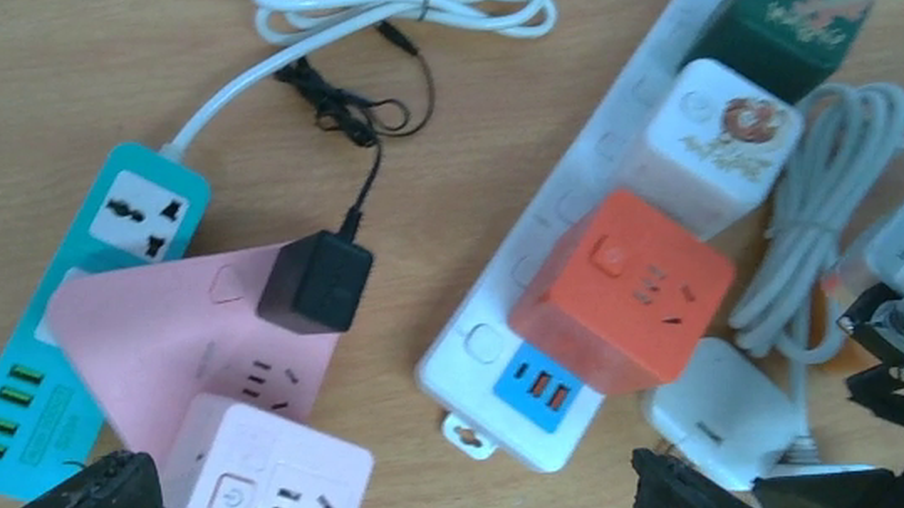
Q: To push the black plug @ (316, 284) toward the teal power strip @ (32, 426), which side of the black plug does my hand go on, left or right, from the camera's view?
A: right
Q: If you widened the canvas to add room next to the black plug on the side away from the teal power strip @ (32, 426), which edge would you extend, right or left?
A: right
Q: Scanning the image from left to right, would you reach the pink triangular power strip @ (160, 334) after or before the gripper?
A: before
Q: Reading the picture downward from its upper edge, which comes last, the teal power strip @ (32, 426) or the pink triangular power strip @ (160, 334)?
A: the teal power strip
Q: Want the pink triangular power strip @ (160, 334) closer to the image centre? Push it from which side, left or right?
A: left
